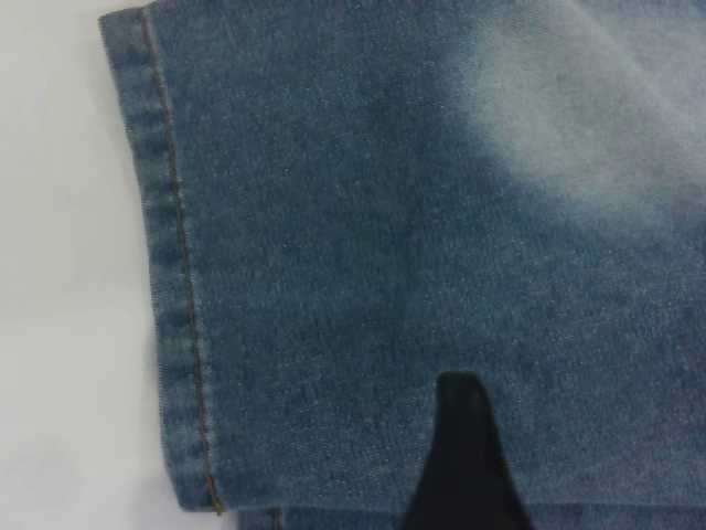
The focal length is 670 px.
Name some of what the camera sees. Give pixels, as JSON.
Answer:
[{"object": "stitched hem", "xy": [177, 310]}]

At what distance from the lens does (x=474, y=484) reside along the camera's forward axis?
3.52 inches

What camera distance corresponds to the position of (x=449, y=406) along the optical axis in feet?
0.37

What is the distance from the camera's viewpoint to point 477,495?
8.7cm
